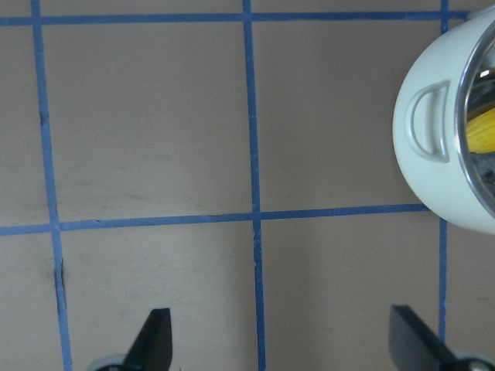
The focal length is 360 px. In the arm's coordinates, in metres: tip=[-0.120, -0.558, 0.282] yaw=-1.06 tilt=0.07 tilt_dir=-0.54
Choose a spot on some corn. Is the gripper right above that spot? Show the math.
Corn: at (480, 129)
Where the gripper would land: (246, 217)
Error right in the picture ≈ 0.247 m
Error up in the picture ≈ 0.099 m
Picture right, in the arm's axes = (cos(yaw), sin(yaw)) = (cos(-1.06), sin(-1.06)) = (0.489, -0.872)
Picture up, in the arm's axes = (-sin(yaw), cos(yaw)) = (0.872, 0.489)
Move = error right * picture right + error up * picture up = 0.247 * (0.489, -0.872) + 0.099 * (0.872, 0.489) = (0.207, -0.167) m
New position = tip + move = (-0.120, -0.558) + (0.207, -0.167) = (0.087, -0.725) m
Length of the move = sqrt(0.207^2 + (-0.167)^2) = 0.266 m
Lined up (within 0.02 m)? 0.266 >= 0.02, so no
